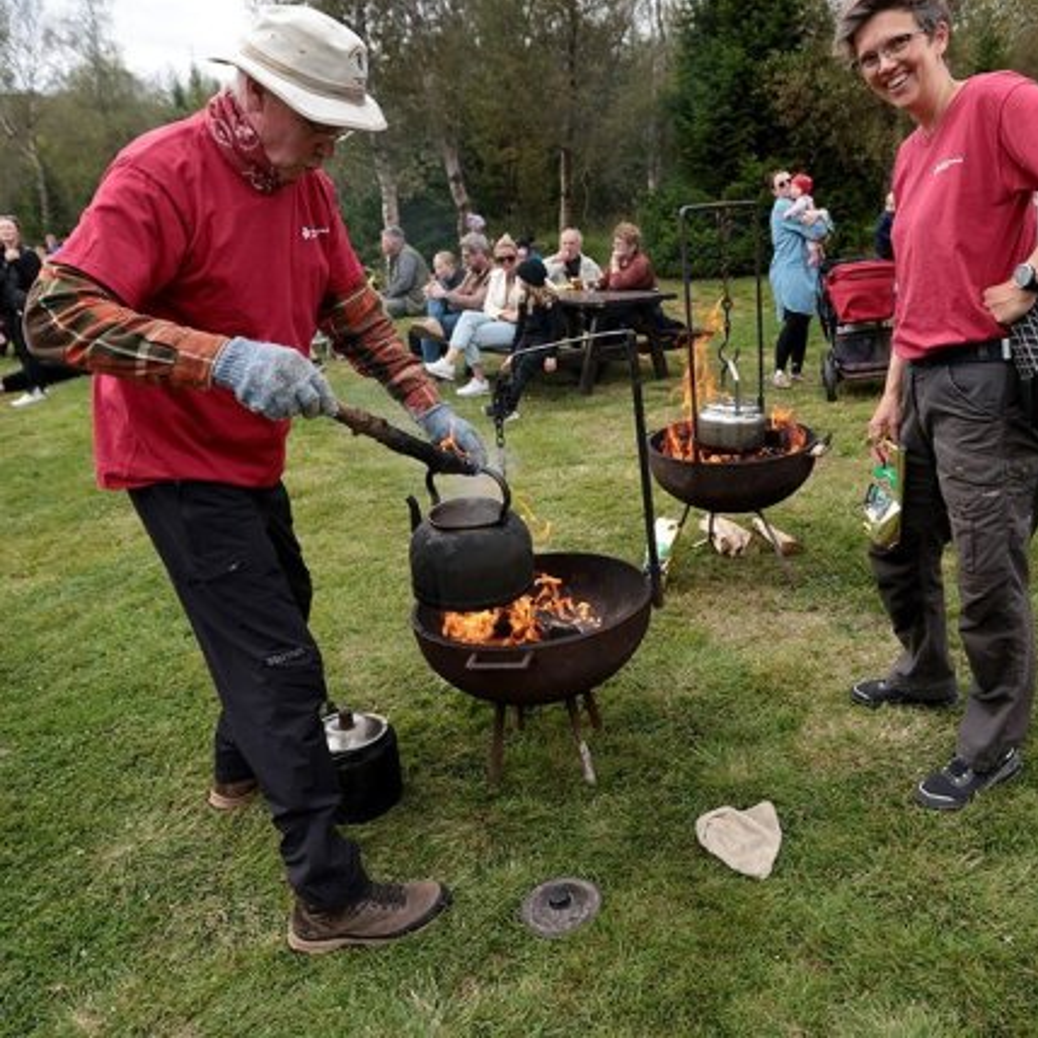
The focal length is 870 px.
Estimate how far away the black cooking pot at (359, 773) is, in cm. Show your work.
Opposite edges: (347, 708), (368, 822)
Physical span ~ 36.5 cm
Apparent span = sqrt((368 - 347)**2 + (822 - 708)**2) = 116 px
Depth = focal length * physical span / apparent span = 870 * 36.5 / 116 = 273.8 cm
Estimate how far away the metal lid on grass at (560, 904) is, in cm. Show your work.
Opposite edges: (520, 907), (600, 907)
Physical span ~ 21.6 cm
Apparent span = 600 - 520 = 80 px
Depth = focal length * physical span / apparent span = 870 * 21.6 / 80 = 234.9 cm
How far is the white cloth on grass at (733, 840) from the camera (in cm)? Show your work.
Opposite edges: (695, 835), (782, 835)
Physical span ~ 25.3 cm
Apparent span = 782 - 695 = 87 px
Depth = focal length * physical span / apparent span = 870 * 25.3 / 87 = 253.0 cm
